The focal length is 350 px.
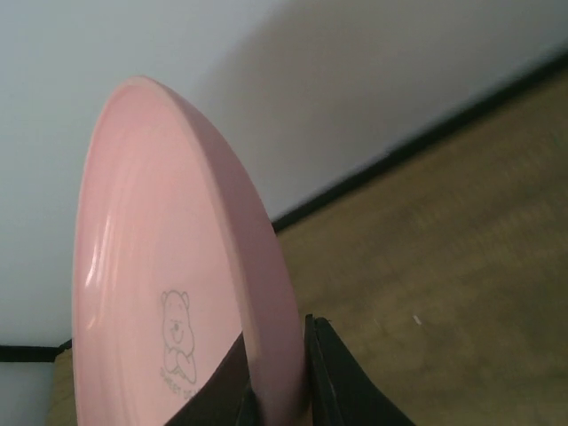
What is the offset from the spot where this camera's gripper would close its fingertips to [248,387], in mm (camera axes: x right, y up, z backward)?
(-7, 5, 37)

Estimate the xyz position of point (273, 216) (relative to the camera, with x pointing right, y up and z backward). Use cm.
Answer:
(-1.3, -0.6, -52.2)

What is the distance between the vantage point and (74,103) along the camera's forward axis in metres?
0.308

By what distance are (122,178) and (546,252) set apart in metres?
0.335

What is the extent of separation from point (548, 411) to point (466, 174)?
0.215 m

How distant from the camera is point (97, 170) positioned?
0.182 meters

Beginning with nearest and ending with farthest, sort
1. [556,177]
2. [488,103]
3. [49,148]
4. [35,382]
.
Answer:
1. [556,177]
2. [49,148]
3. [488,103]
4. [35,382]

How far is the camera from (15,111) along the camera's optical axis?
0.998 ft

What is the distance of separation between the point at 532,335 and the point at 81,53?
432 mm

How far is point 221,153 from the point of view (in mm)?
84

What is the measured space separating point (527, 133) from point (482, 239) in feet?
0.374

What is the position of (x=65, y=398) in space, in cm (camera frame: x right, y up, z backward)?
(-44.1, -37.6, -69.6)

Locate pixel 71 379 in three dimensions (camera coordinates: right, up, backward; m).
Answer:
(-0.437, -0.345, -0.710)

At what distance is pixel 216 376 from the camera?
0.202 ft

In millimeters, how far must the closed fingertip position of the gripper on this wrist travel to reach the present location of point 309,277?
346

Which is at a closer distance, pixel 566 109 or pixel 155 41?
pixel 155 41

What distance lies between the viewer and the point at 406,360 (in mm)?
335

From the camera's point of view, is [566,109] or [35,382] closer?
[566,109]

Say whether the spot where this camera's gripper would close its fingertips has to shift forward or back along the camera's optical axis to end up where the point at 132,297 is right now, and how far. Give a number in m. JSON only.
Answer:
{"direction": "forward", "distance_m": 0.085}

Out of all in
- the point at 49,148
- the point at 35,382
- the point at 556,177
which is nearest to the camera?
the point at 556,177

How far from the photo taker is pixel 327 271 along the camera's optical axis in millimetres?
424

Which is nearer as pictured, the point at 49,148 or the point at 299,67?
the point at 299,67

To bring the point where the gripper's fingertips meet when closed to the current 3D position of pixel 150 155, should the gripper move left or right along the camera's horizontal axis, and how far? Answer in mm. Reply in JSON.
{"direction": "left", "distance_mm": 61}

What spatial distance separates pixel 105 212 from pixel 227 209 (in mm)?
152

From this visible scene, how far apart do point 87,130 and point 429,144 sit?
1.220ft

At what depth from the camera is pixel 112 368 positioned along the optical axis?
0.599ft

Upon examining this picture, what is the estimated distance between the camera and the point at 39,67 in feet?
0.907
